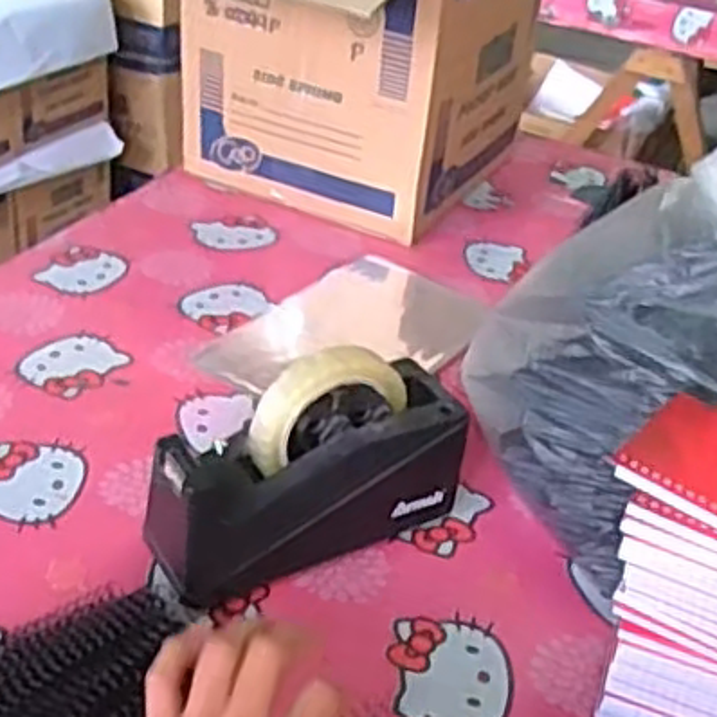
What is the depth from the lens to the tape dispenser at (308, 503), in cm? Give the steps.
Opposite edges: (143, 536), (469, 426)
True span across the view ≈ 22.2 cm
Span in the image = √((469 − 143)² + (536 − 426)²) = 344 px
Focal length ≈ 1030 px
Distance = focal length × true span ÷ span in the image = 1030 × 22.2 ÷ 344 = 66.5 cm
